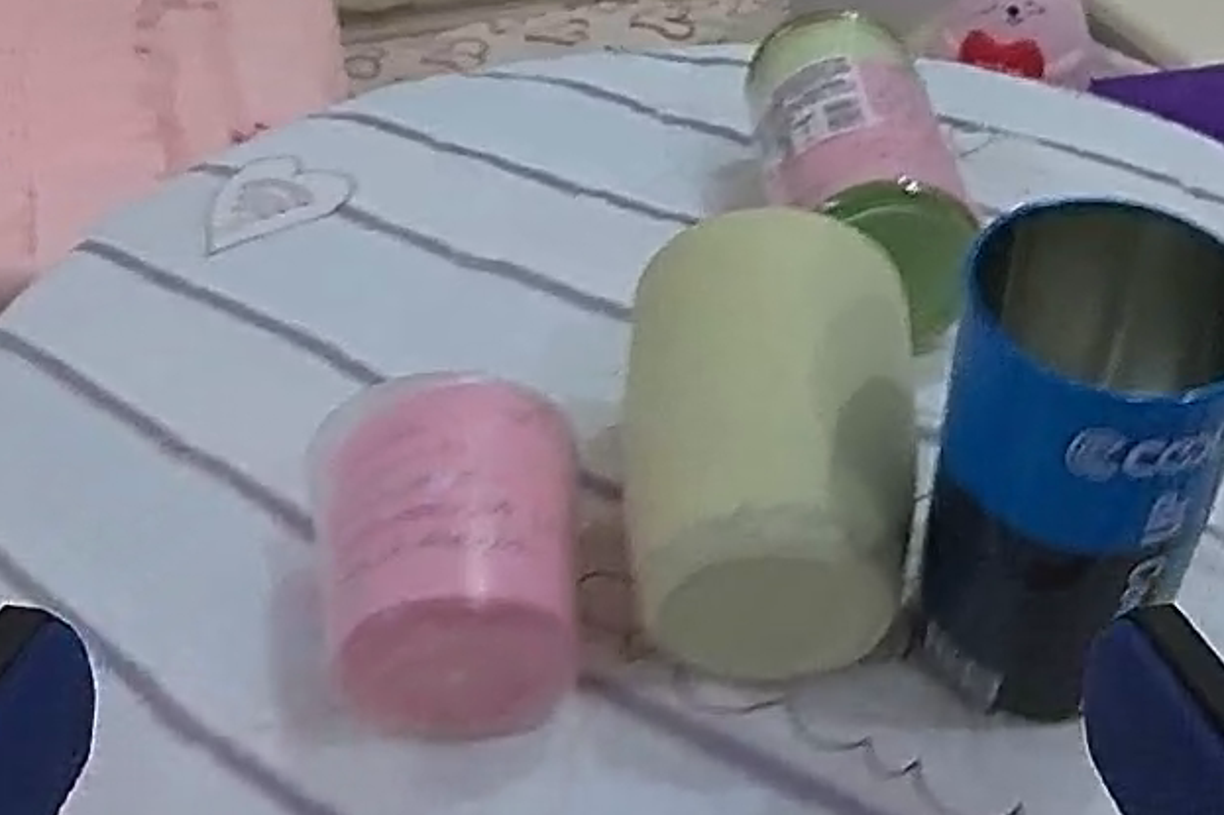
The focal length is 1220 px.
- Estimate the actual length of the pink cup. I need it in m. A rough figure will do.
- 0.09 m.
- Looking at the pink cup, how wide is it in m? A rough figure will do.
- 0.06 m.
